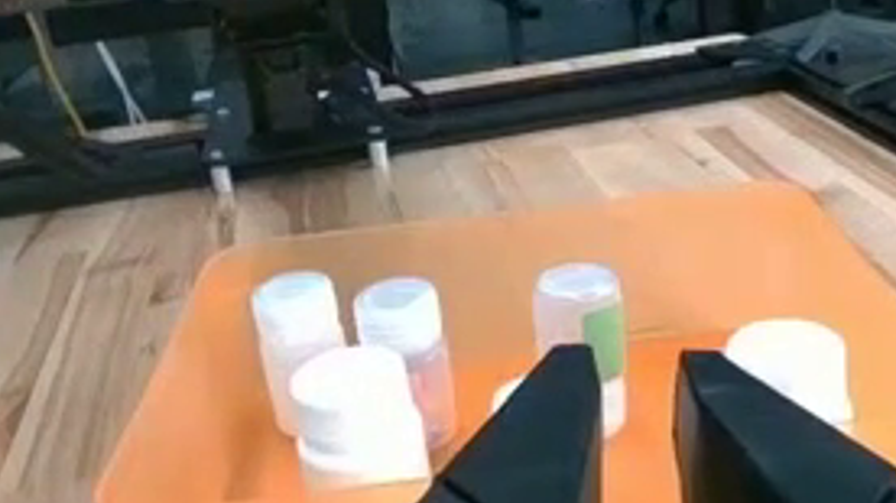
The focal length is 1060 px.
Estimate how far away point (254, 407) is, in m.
0.436
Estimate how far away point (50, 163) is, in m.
0.737
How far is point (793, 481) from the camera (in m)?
0.074
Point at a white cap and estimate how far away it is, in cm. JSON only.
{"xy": [787, 352], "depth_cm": 31.0}
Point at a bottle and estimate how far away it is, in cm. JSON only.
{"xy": [297, 319], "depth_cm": 38.8}
